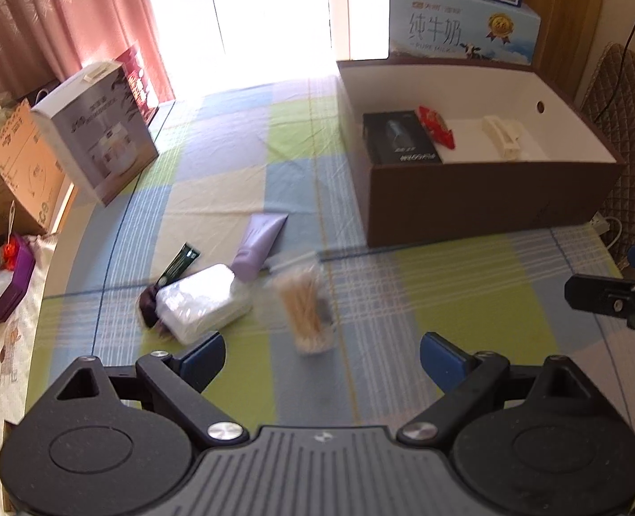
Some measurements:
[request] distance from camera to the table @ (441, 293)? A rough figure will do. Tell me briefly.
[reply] Around 33 centimeters.
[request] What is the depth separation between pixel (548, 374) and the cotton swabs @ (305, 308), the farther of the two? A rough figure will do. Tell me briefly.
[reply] By about 21 centimeters.
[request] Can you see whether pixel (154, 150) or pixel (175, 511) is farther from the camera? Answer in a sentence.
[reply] Pixel (154, 150) is more distant.
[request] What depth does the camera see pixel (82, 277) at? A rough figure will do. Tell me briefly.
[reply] Depth: 38 centimeters.
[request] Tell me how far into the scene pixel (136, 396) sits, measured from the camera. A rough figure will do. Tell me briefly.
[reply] 9 centimeters.
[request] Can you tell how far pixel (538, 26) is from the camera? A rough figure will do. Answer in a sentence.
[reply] It's 37 centimeters away.
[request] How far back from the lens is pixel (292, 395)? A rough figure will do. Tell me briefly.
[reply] Roughly 29 centimeters from the viewpoint.
